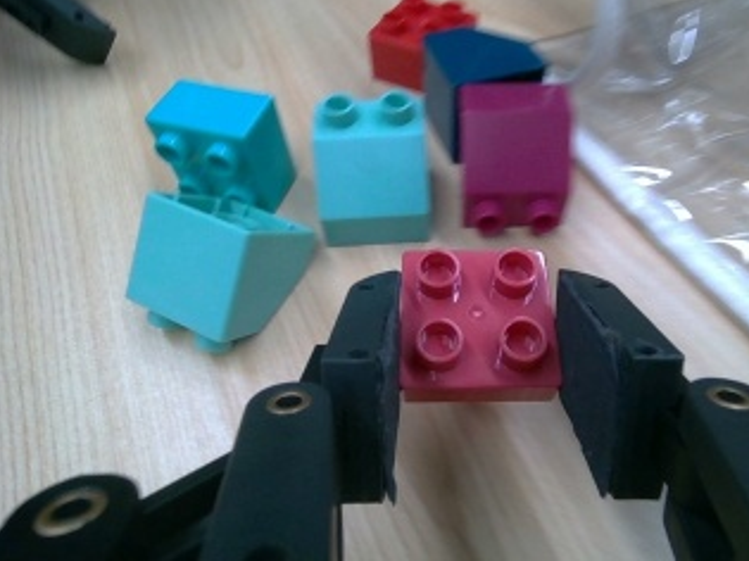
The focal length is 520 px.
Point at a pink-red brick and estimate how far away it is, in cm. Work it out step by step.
Location: (481, 324)
Edge pixels: (480, 250), (480, 400)
Span in pixels = 400 − 250 = 150 px
Real span ≈ 2.7 cm
Distance = focal length × real span ÷ span in pixels = 520 × 2.7 ÷ 150 = 9.4 cm
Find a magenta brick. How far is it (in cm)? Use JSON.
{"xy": [514, 153], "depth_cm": 14.6}
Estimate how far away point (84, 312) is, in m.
0.14
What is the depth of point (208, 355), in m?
0.14
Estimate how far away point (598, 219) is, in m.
0.16
